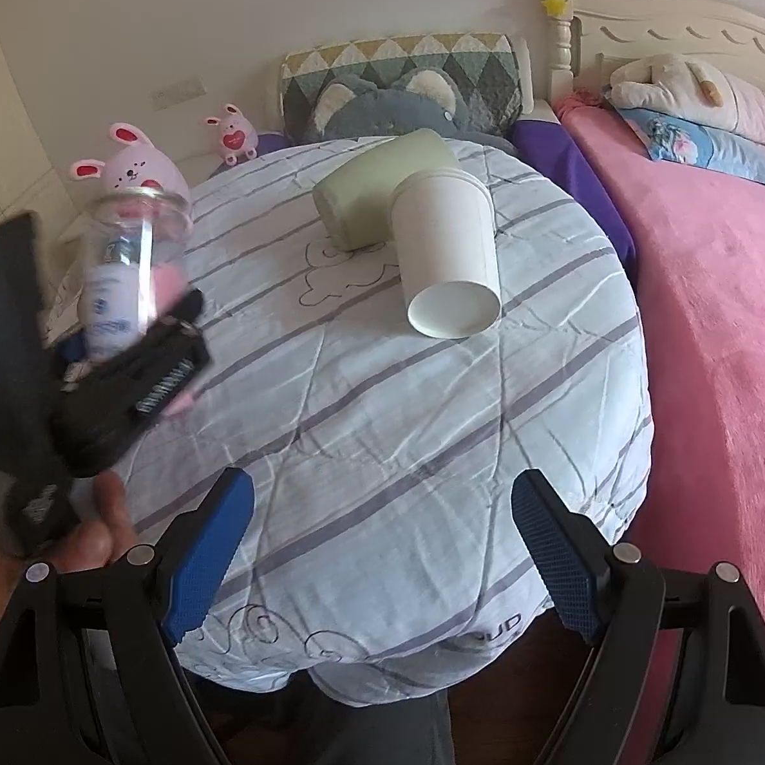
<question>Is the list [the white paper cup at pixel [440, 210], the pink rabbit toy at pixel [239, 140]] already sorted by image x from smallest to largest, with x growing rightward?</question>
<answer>No.</answer>
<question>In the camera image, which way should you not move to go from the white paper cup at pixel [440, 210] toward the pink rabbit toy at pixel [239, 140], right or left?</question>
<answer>Right.</answer>
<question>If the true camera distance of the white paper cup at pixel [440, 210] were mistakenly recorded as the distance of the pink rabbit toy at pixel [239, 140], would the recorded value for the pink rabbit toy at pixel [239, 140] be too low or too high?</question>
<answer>Too low.</answer>
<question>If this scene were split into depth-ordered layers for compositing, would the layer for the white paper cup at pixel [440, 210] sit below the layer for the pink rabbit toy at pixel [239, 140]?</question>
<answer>No.</answer>
